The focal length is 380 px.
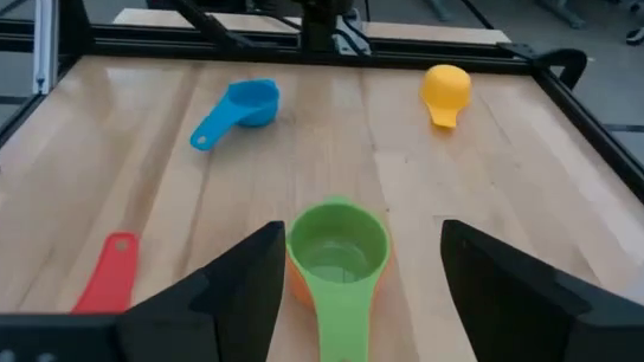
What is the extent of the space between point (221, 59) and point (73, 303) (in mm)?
399

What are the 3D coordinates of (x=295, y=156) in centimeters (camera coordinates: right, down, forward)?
(-3.1, -2.8, 44.0)

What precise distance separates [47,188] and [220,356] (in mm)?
407

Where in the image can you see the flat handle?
(335, 328)

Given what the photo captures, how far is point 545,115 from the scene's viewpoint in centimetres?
54.3

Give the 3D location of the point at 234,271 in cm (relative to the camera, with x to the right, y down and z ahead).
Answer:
(-1.7, 1.7, 7.4)

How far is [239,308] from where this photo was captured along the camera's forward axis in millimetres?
68

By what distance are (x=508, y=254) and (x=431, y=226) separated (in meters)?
0.310

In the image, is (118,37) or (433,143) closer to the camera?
(433,143)

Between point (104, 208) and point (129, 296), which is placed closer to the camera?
point (129, 296)

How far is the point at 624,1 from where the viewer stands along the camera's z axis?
3401 millimetres

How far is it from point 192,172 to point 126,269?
126 millimetres

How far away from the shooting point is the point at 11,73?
6.601 ft

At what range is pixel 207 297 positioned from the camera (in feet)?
0.209

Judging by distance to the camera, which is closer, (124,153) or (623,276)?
(623,276)

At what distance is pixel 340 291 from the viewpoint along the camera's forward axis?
10.35 inches

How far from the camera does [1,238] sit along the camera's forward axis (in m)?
0.334

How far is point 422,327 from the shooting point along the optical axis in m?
0.308
